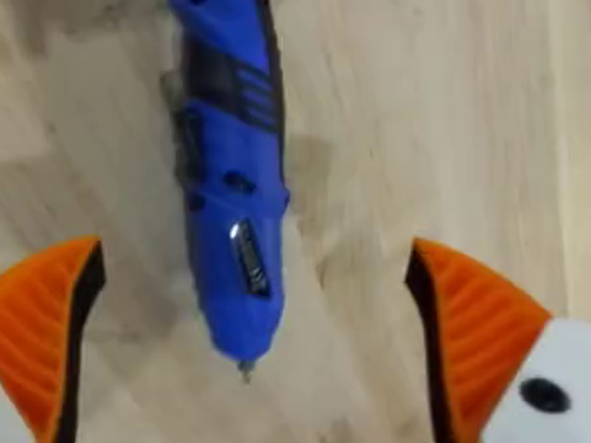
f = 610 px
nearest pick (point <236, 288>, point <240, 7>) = point <240, 7>
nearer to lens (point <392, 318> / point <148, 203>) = point <148, 203>
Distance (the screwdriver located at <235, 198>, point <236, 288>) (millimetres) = 51
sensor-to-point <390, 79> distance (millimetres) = 350
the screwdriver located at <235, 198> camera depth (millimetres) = 293
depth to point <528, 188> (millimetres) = 437
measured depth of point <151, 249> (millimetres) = 332
